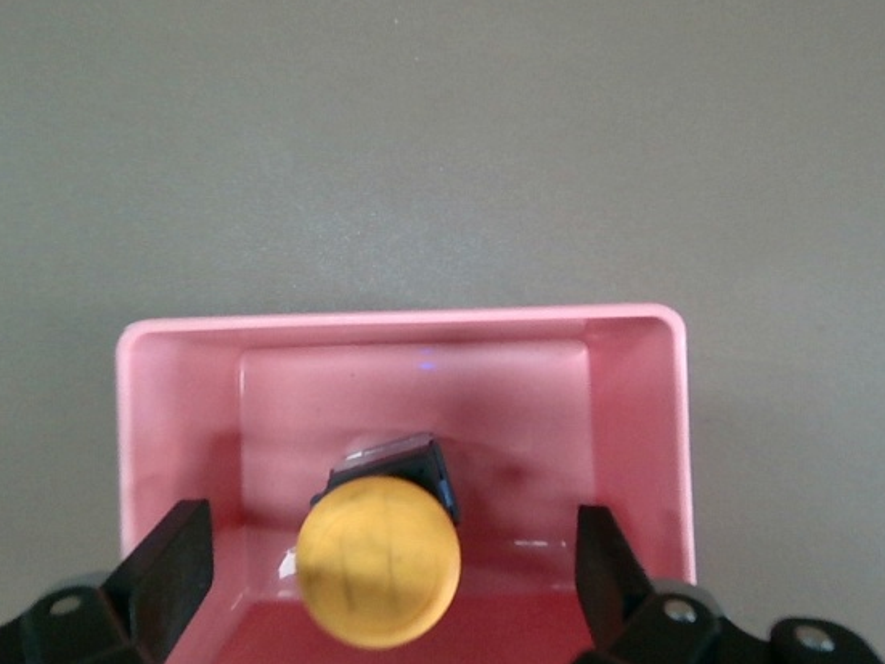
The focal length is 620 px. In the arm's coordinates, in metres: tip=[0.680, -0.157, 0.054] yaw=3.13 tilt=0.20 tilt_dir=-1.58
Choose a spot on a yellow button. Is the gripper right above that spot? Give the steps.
Yellow button: pixel (379, 558)
Spot straight below the gripper: (399, 520)
Gap right in the image ≈ -0.003 m
Gap up in the image ≈ -0.003 m
Image right, in the arm's axes = (cos(yaw), sin(yaw)) = (cos(3.13), sin(3.13)) = (-1.000, 0.012)
Image up, in the arm's axes = (-sin(yaw), cos(yaw)) = (-0.012, -1.000)
Move = gap right × image right + gap up × image up = -0.003 × (-1.000, 0.012) + (-0.003) × (-0.012, -1.000) = (0.003, 0.003) m
Target = tip + move = (0.680, -0.157) + (0.003, 0.003) = (0.683, -0.154) m
Distance to move = √(0.003² + 0.003²) = 0.004 m
Lined up (within 0.02 m)? 0.004 < 0.02, so yes
